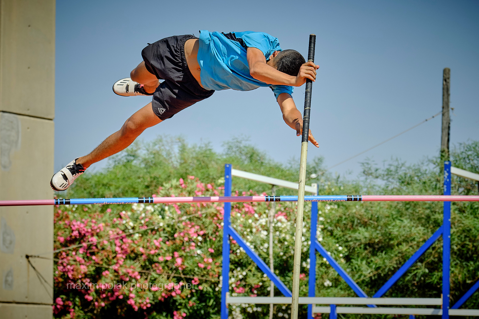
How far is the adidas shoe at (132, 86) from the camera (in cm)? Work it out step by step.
Edges: (117, 94), (152, 93)
Real span parallel to the image plane ≈ 17.8 cm
Apparent span = √((152 - 117)² + (94 - 93)²) = 35 px
Focal length ≈ 1990 px
Depth = focal length × real span / apparent span = 1990 × 17.8 / 35 = 1012.1 cm
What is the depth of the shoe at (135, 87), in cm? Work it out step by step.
Edges: (117, 94), (152, 93)
Real span parallel to the image plane ≈ 17.7 cm
Apparent span = √((152 - 117)² + (94 - 93)²) = 35 px
Depth = focal length × real span / apparent span = 1990 × 17.7 / 35 = 1006.4 cm
